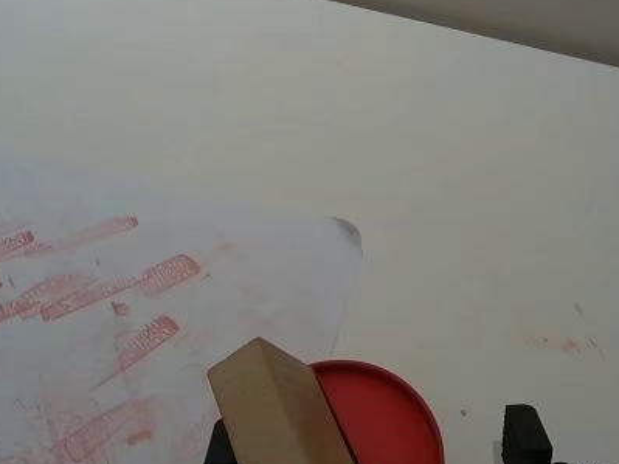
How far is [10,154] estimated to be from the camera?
28.2cm

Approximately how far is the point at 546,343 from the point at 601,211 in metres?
0.070

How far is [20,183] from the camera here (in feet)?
0.892

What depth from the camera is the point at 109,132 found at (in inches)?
11.35

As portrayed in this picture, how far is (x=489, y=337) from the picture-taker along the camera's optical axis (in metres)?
0.218

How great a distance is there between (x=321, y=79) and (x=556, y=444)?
0.660 ft

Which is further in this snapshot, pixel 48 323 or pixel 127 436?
pixel 48 323

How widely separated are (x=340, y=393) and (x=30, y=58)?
0.237 m

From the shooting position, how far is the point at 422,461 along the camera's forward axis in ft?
0.604

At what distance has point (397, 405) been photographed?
19.7 cm

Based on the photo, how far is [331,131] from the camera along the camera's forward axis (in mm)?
287

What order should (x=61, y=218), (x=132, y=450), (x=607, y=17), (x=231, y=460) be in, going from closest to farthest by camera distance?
1. (x=231, y=460)
2. (x=132, y=450)
3. (x=61, y=218)
4. (x=607, y=17)

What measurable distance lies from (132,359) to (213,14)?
20.9cm

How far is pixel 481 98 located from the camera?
0.972 feet

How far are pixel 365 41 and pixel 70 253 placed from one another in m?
0.183

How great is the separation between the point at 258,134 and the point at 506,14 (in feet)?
0.518

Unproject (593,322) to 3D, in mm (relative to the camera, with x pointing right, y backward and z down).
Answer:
(107, -219, 34)

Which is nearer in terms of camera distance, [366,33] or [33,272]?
[33,272]

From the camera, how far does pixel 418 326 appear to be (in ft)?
0.730

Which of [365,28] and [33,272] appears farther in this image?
[365,28]

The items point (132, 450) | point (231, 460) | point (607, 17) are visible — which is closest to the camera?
point (231, 460)

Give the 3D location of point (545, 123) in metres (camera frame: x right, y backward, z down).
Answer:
(0.111, -0.282, -0.051)

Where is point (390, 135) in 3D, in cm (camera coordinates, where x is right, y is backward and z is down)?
(3.8, -28.4, -4.4)
